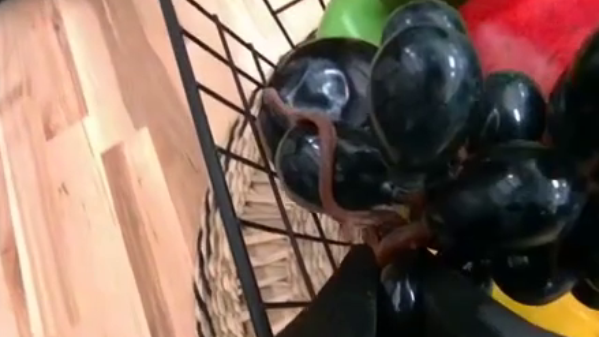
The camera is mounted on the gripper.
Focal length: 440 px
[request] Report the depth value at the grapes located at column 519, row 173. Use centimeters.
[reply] approx. 8.1 cm
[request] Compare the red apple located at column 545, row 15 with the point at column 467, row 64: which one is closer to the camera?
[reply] the point at column 467, row 64
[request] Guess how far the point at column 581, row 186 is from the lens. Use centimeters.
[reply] approx. 8.2 cm
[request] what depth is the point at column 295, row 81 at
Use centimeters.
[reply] approx. 15.9 cm
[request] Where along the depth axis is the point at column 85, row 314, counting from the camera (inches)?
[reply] approx. 12.4 in
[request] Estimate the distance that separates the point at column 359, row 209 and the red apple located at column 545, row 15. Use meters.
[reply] approx. 0.074 m
